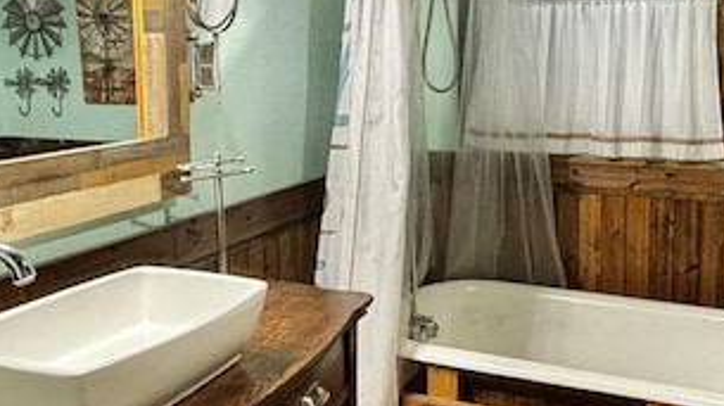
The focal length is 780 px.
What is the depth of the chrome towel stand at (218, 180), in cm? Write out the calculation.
Edge pixels: (181, 163), (228, 272)
Physical size: about 33.4 cm
Size in the image = sqrt((228 - 181)^2 + (272 - 163)^2) = 119 px
Distance = focal length * physical size / size in the image = 780 * 33.4 / 119 = 218.9 cm
